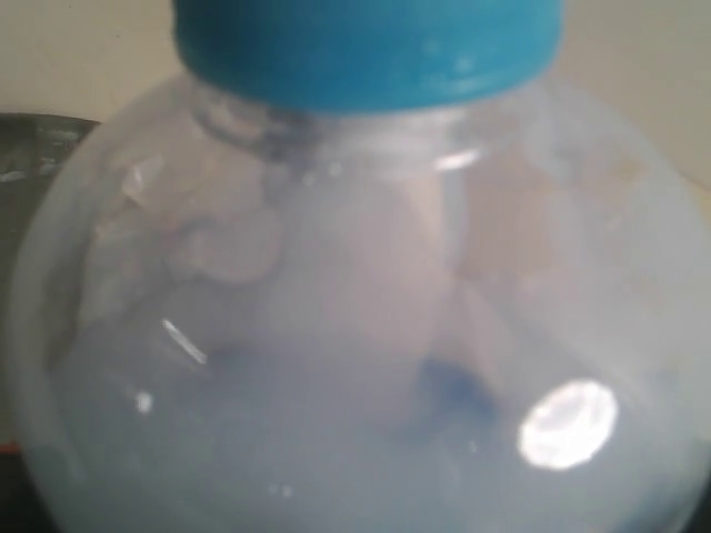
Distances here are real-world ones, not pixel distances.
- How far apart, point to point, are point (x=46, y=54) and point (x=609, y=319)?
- 16.0 inches.
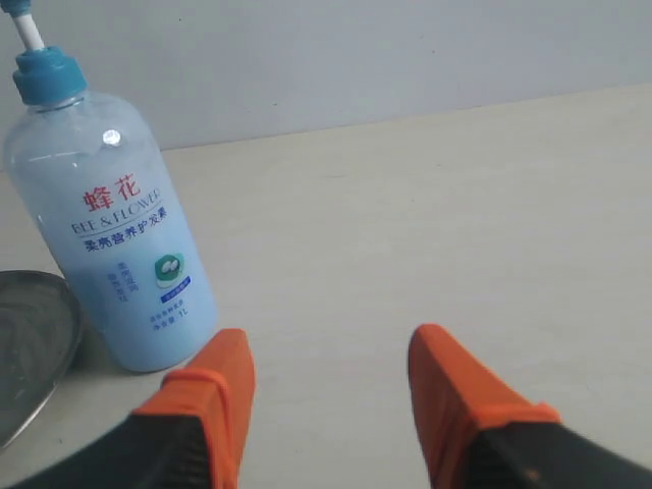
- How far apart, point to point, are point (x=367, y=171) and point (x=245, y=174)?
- 6.0 inches.
